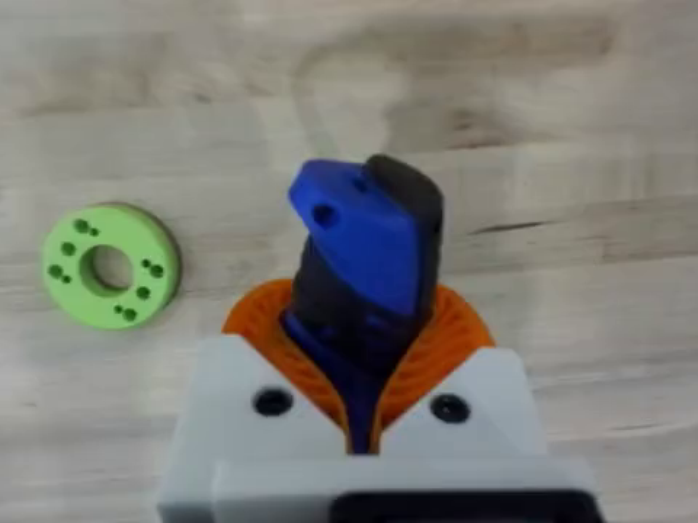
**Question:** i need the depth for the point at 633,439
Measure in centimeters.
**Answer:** I'd say 44.1 cm.

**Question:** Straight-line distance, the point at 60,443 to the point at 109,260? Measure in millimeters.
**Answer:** About 165 mm apart.

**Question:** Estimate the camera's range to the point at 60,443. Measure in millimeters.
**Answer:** Depth: 431 mm.

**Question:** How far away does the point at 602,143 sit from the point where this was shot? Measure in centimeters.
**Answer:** Close to 37.5 cm.

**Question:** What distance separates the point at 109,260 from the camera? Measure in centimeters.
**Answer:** Depth: 38.4 cm.

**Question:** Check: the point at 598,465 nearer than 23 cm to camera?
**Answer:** no

